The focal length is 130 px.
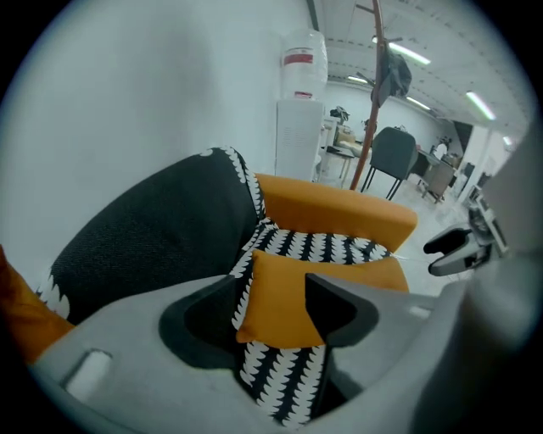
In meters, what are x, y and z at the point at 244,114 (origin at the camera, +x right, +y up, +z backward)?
(-0.097, 0.380, -0.409)

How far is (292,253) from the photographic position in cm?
36.0

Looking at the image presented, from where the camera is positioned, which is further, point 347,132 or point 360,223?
point 347,132

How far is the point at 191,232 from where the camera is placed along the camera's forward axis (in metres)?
0.223

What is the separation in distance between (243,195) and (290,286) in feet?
0.878

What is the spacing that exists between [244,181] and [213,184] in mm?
118

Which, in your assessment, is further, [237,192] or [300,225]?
[300,225]

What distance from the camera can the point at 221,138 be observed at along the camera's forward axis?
0.347m

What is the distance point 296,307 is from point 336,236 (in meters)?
0.291

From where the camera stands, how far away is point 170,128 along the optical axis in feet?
0.631

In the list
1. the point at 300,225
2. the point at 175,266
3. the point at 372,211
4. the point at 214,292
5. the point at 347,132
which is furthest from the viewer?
the point at 347,132

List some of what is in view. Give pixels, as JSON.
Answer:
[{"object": "white water cooler", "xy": [299, 127]}, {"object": "dark chair", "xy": [391, 156]}]

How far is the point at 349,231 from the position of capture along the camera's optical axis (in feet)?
1.239

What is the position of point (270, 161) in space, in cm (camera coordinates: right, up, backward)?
(-0.1, 34.6, -79.4)

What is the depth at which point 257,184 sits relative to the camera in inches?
15.69

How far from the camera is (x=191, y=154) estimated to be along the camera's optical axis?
0.871 ft

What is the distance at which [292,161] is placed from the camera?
0.849 m

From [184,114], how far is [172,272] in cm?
32.5
